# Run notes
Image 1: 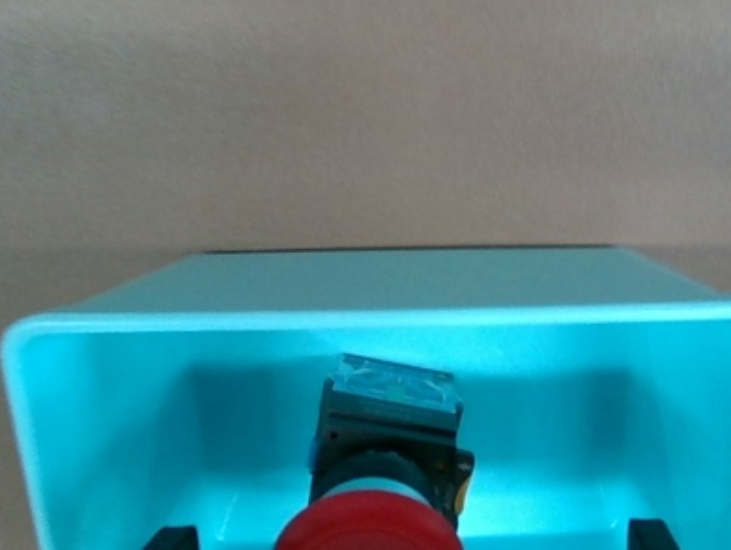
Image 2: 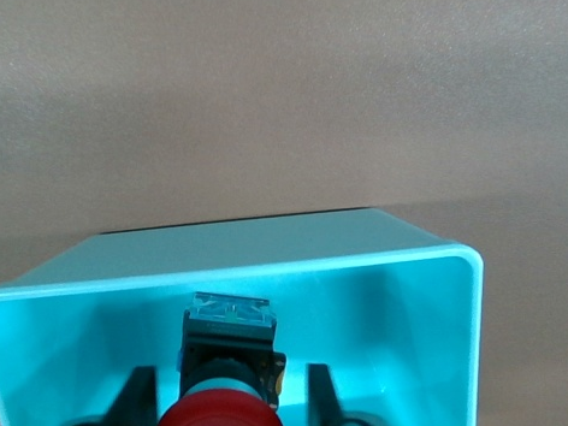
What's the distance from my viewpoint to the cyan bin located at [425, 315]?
It's roughly 16.7 cm from the lens.
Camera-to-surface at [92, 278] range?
I'd estimate 12.8 cm.
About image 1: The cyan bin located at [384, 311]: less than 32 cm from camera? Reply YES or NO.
YES
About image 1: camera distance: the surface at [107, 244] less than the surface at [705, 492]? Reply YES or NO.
NO
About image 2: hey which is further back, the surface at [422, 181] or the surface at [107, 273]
the surface at [422, 181]
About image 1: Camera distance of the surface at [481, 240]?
Close to 20.0 cm.
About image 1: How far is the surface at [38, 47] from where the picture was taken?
19.5 cm, roughly.
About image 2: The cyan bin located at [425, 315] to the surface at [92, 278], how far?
~11.2 cm
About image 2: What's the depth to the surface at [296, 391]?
About 21.9 cm.
